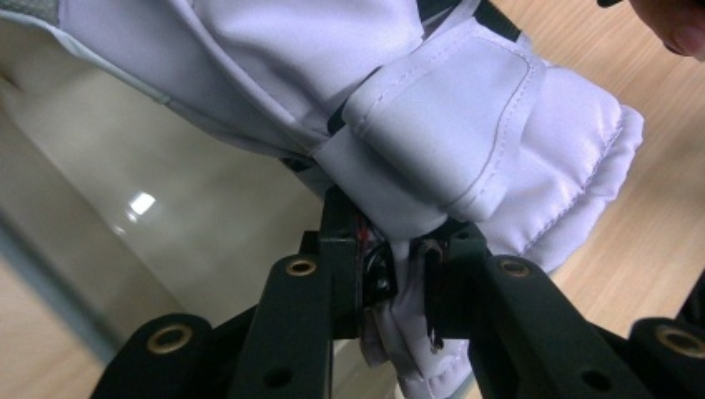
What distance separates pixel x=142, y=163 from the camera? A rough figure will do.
About 21 centimetres.
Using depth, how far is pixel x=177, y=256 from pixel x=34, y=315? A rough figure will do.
About 7 centimetres.
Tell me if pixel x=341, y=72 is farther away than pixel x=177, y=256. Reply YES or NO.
NO.
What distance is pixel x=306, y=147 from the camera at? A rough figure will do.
About 9 centimetres.
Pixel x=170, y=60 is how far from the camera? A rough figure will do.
About 9 centimetres.
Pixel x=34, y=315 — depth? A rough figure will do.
About 18 centimetres.
